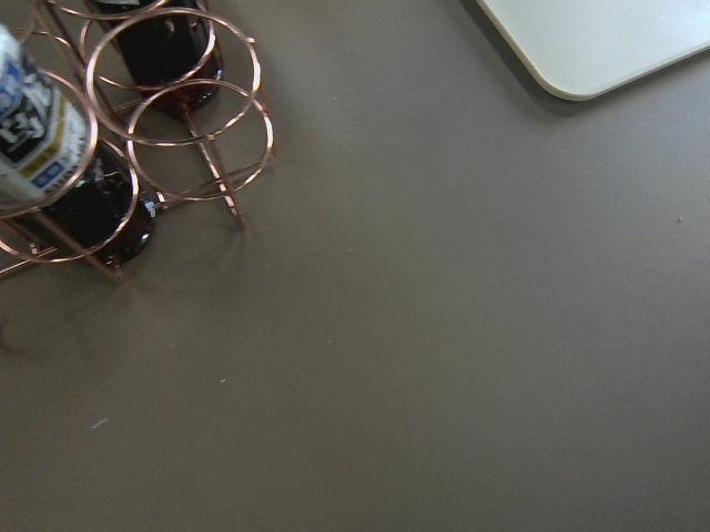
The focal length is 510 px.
**how far is point <579, 350> from point <315, 132> in real life
[inches] Return JSON.**
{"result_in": 9.6}

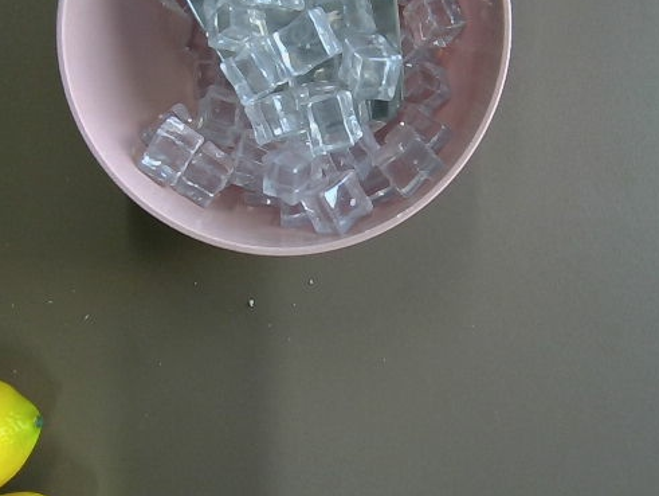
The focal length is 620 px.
**how far is point <553, 414> from point <71, 398> in real life
[inches] Return JSON.**
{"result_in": 11.3}

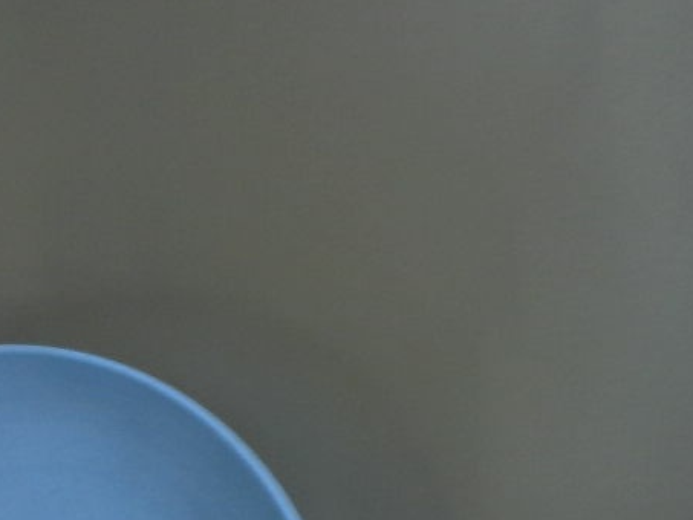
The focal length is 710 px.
**how far is point <127, 133> from point <84, 43> in real life
[inches] Return JSON.**
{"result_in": 1.4}

